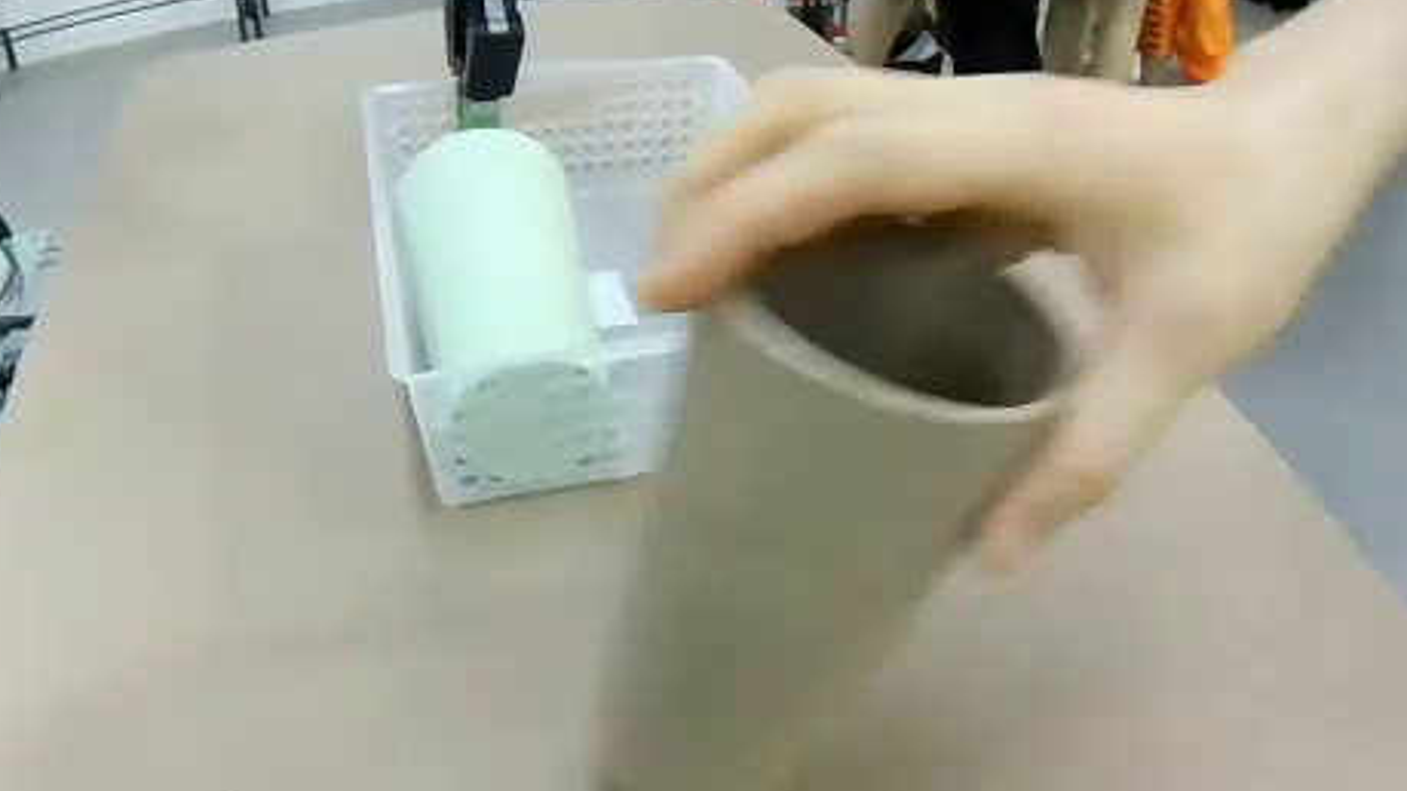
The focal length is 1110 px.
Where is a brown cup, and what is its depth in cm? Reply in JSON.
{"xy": [832, 547], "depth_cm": 21.9}
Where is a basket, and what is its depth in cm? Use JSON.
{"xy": [617, 118], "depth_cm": 61.0}
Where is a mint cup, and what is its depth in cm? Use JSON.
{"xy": [495, 274], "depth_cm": 43.2}
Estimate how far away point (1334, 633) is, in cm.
36.1
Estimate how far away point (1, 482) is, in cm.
47.8
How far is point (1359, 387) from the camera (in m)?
1.82
